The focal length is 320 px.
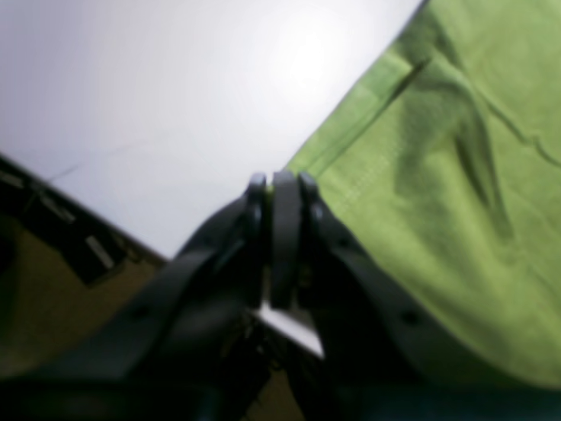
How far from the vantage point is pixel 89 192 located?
0.400 feet

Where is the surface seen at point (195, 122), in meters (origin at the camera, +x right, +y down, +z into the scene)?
(-0.035, -0.036, 0.133)

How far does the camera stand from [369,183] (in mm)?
153

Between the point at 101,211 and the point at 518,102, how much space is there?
21.3cm

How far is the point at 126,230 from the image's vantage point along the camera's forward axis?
12.5 cm

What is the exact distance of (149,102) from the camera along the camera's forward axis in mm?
128

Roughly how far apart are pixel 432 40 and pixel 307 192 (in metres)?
0.115

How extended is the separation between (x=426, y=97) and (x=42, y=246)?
0.878 m

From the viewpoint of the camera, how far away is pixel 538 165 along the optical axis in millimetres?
178

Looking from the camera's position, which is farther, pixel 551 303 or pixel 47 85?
pixel 551 303

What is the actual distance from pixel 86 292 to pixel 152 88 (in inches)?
31.68

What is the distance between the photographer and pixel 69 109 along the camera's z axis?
0.401 feet

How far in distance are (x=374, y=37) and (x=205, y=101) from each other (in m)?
0.085

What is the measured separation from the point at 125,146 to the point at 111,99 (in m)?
0.019

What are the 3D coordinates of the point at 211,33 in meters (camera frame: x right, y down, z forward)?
(-0.029, -0.073, 0.133)

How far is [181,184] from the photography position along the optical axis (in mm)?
132

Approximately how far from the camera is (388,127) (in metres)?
0.155

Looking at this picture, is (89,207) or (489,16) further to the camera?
(489,16)

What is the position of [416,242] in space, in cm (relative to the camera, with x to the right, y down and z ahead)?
(6.6, 1.6, 15.9)

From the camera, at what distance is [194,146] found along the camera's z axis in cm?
13.3
